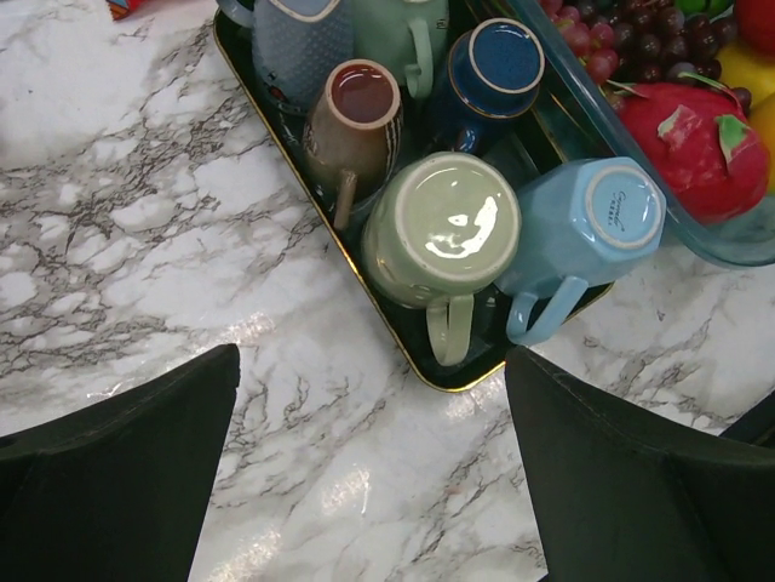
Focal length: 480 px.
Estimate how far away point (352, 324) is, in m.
0.337
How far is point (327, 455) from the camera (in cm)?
32.4
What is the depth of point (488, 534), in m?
0.340
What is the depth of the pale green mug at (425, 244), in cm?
27.4
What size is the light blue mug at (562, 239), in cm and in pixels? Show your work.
Physical size ≈ 11.8 cm
Opposite edges: (502, 290), (645, 172)
Size in the image = √((645 − 502)² + (290 − 172)²) = 185 px
